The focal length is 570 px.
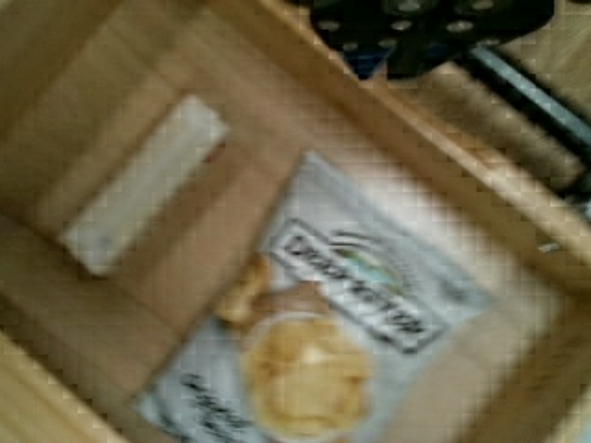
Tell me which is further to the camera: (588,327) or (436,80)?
(436,80)

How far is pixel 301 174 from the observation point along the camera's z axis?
0.346 metres

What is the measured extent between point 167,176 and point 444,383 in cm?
20.6

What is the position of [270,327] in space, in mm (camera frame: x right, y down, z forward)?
(-14, 59, 315)

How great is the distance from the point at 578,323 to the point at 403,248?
10.1 centimetres

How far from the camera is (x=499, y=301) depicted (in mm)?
350

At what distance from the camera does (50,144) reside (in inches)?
14.22

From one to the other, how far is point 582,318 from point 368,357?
11.9 centimetres

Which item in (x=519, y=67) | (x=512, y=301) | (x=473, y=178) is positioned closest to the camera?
(x=473, y=178)

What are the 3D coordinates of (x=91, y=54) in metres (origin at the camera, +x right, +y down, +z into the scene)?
(-0.132, -0.108, 0.363)

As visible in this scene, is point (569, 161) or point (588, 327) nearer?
point (588, 327)

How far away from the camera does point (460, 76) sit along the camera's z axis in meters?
0.364

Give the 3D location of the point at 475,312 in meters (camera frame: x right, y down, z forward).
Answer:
(0.101, 0.051, 0.326)

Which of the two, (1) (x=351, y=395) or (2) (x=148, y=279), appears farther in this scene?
(2) (x=148, y=279)

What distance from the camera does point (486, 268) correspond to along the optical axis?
0.351 meters

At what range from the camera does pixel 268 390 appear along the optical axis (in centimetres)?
31.0

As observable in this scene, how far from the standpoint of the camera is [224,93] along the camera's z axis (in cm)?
36.2

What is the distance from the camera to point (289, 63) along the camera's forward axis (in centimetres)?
34.1

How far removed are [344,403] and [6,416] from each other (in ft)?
0.547

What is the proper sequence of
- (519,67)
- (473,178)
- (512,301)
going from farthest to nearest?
(512,301), (519,67), (473,178)

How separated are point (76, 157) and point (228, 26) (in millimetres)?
129

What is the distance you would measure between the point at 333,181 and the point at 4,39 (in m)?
0.198

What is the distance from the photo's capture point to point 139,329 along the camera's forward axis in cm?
35.4
